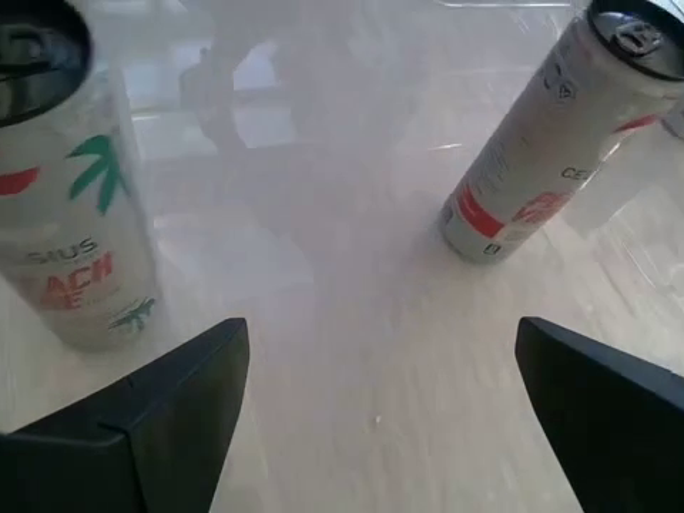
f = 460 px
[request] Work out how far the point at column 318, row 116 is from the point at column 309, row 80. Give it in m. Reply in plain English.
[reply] The distance from the point at column 318, row 116 to the point at column 309, row 80 is 0.038 m.
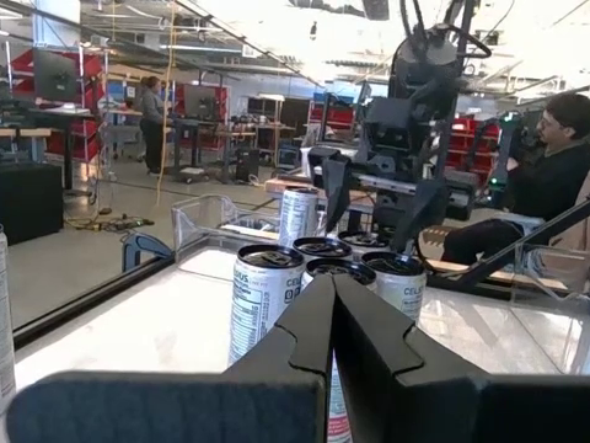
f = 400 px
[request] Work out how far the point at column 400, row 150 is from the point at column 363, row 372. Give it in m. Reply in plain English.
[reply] The distance from the point at column 400, row 150 to the point at column 363, row 372 is 0.369 m.
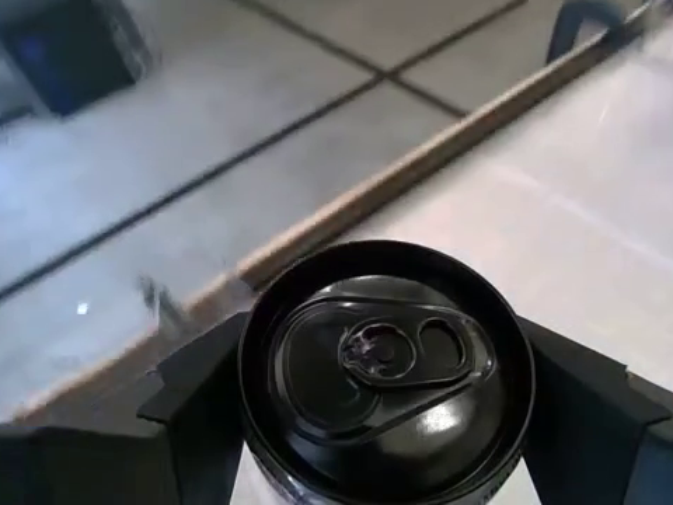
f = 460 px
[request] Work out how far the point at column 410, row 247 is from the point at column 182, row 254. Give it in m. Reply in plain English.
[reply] The distance from the point at column 410, row 247 to the point at column 182, row 254 is 1.586 m.
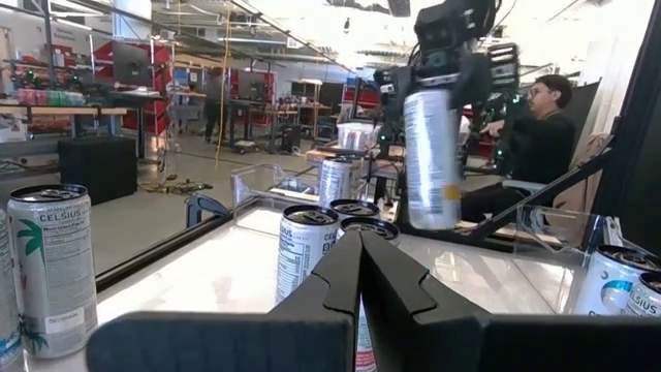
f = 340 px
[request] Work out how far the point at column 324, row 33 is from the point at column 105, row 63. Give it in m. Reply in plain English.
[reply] The distance from the point at column 324, row 33 to the point at column 105, row 63 is 2.755 m.
